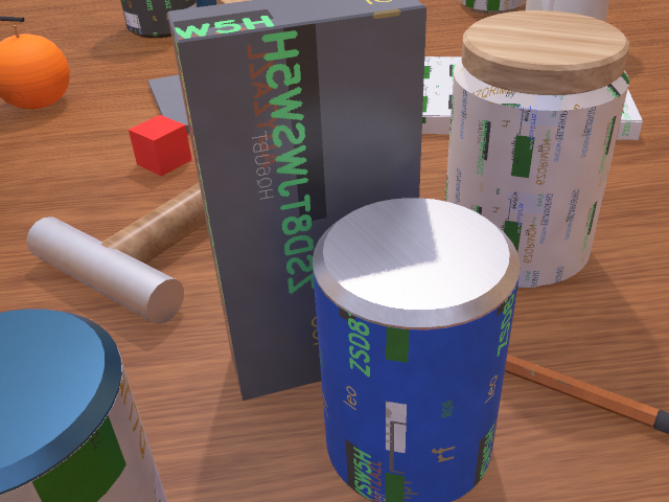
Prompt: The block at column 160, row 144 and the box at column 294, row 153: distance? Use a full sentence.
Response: The actual distance between the block at column 160, row 144 and the box at column 294, row 153 is close to 10.4 inches.

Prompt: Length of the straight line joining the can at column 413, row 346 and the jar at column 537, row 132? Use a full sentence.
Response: The distance of the can at column 413, row 346 from the jar at column 537, row 132 is about 6.1 inches.

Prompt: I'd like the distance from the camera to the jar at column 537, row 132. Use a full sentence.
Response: From the lens, the jar at column 537, row 132 is about 12.9 inches away.

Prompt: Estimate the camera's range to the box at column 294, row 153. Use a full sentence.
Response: The box at column 294, row 153 is at a depth of 10.4 inches.

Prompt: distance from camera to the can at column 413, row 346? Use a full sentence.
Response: Seen from the camera, the can at column 413, row 346 lies at a depth of 8.8 inches.

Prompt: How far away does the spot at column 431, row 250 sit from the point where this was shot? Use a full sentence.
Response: From where the picture was taken, the spot at column 431, row 250 is about 9.6 inches away.

